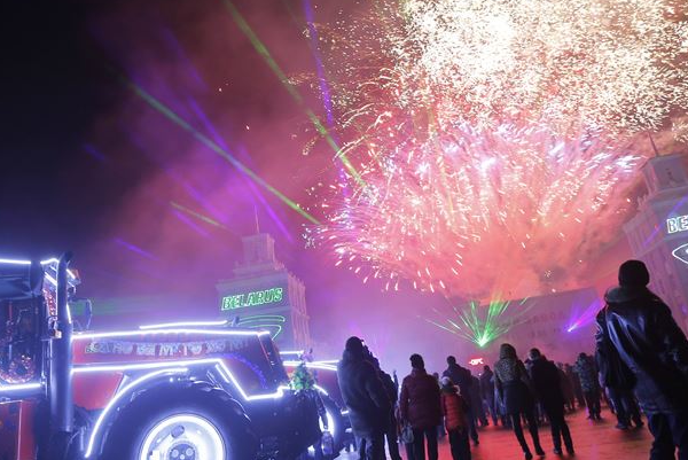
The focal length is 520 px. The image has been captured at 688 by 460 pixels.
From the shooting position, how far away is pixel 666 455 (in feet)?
12.6

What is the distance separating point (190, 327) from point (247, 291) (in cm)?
7148

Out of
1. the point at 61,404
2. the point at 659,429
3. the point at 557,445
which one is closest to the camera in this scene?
the point at 659,429

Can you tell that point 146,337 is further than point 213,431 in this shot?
Yes

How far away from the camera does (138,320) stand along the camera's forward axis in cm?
6483

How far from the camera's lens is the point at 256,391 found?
290 inches

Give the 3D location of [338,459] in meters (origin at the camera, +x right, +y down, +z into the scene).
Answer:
(-0.16, 5.57, 12.45)

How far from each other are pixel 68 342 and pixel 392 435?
4.53 metres

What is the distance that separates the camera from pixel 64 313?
5.89 m

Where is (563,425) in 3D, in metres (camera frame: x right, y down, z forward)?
(3.44, 3.10, 8.33)

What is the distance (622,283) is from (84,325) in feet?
21.1

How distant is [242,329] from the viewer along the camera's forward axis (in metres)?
7.98

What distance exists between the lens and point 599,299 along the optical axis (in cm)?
6682

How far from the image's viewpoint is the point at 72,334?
641 centimetres

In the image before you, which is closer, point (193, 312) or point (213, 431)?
point (213, 431)

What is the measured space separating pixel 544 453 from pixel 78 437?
6.79 metres

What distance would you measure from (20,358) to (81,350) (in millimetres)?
707

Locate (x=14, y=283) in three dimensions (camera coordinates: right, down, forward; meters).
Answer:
(-4.15, 0.69, 6.26)

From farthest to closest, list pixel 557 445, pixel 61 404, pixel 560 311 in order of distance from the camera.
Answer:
pixel 560 311 > pixel 557 445 > pixel 61 404

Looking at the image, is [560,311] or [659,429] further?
[560,311]

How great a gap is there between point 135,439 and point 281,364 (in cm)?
319

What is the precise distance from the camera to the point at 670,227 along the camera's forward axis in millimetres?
63195

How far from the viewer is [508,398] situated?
8717mm
